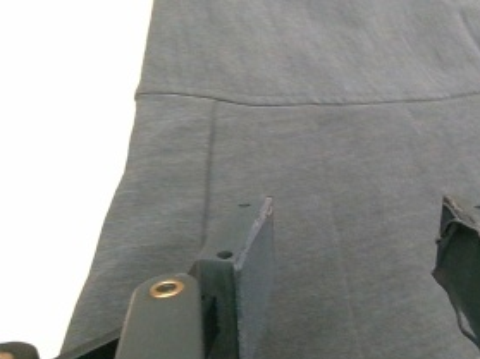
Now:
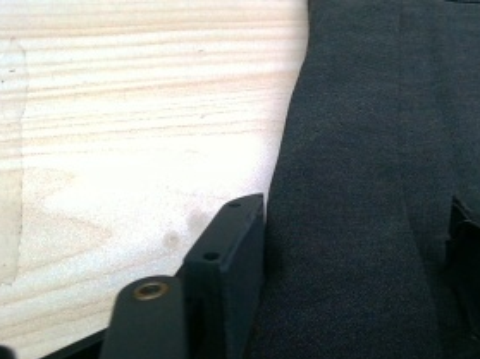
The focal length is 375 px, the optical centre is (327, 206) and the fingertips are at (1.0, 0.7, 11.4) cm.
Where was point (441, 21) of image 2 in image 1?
[252, 128]
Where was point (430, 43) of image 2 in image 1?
[242, 150]
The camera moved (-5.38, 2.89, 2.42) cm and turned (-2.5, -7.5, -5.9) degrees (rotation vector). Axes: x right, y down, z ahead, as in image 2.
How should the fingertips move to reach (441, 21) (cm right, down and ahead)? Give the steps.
Match in image 1: (252, 128)
Lens distortion: small
Corrected for the turn = (252, 128) rotated by (2.5, 7.5, 5.9) degrees = (311, 107)
Disparity in x = 311 - 441 = -130 px
Pixels from centre = 311 - 327 = -16 px
Depth = (focal length * move right - pixels from centre * move ahead) / disparity = (375 * (-5.38) - (-16) * 2.42) / (-130) = (-2017.5 - (-38.72)) / (-130) = -1978.78 / (-130) = 15.2 cm
Right of the camera = (x - centre x) * depth / focal length = (441 - 327) * 15.2 / 375 = 4.6 cm
Down from the camera = (y - centre y) * depth / focal length = (21 - 206) * 15.2 / 375 = -7.5 cm
Offset = (right, down, depth) - fingertips = (4.6, -7.5, 15.2) - (1.0, 0.7, 11.4) = (3.6, -8.2, 3.8) cm
Between the fingers? no
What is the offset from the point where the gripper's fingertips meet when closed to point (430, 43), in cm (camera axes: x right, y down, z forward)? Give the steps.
Match in image 1: (242, 150)
Lens distortion: small
Corrected for the turn = (242, 150) rotated by (2.5, 7.5, 5.9) degrees = (299, 129)
Disparity in x = 299 - 430 = -131 px
Pixels from centre = 299 - 327 = -28 px
Depth = (focal length * move right - pixels from centre * move ahead) / disparity = (375 * (-5.38) - (-28) * 2.42) / (-131) = (-2017.5 - (-67.76)) / (-131) = -1949.74 / (-131) = 14.9 cm
Right of the camera = (x - centre x) * depth / focal length = (430 - 327) * 14.9 / 375 = 4.1 cm
Down from the camera = (y - centre y) * depth / focal length = (43 - 206) * 14.9 / 375 = -6.5 cm
Offset = (right, down, depth) - fingertips = (4.1, -6.5, 14.9) - (1.0, 0.7, 11.4) = (3.1, -7.2, 3.5) cm
Between the fingers? no
